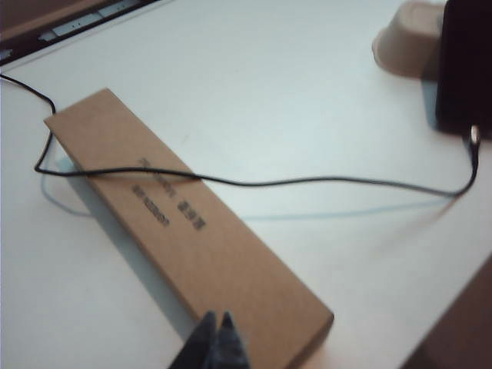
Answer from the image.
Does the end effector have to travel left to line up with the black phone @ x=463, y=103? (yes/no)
No.

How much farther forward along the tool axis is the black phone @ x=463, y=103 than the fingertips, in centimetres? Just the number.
31.4

